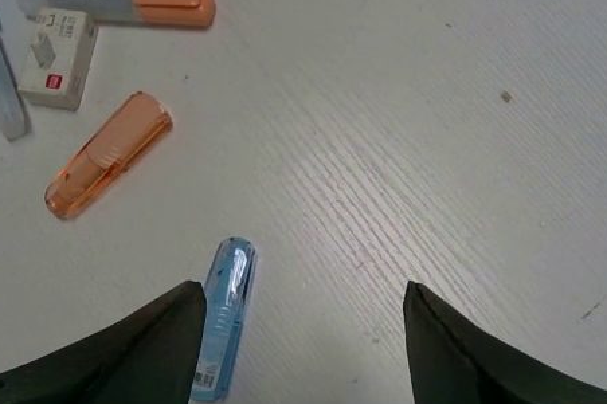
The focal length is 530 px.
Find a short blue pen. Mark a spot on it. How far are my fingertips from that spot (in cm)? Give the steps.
Where the fingertips would meet: pixel (303, 296), depth ~ 14.9 cm
Short blue pen: pixel (224, 318), depth ~ 27.3 cm
Forward = object depth - fingertip depth = 27.3 - 14.9 = 12.4 cm
Right of the fingertips ~ -4.6 cm
Down from the fingertips ~ 2.6 cm
Total distance = sqrt(forward**2 + right**2 + down**2) = sqrt(12.4**2 + (-4.6)**2 + 2.6**2) = 13.5 cm
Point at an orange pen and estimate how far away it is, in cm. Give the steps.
Location: (109, 155)
Edge pixels: (51, 212), (159, 104)
Size in pixels = sqrt((159 - 51)**2 + (212 - 104)**2) = 153 px
Real size ~ 8.6 cm
Distance = focal length * real size / size in pixels = 530 * 8.6 / 153 = 29.8 cm
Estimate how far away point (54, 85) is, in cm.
29.8
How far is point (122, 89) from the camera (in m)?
0.312
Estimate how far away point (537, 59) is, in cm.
30.4
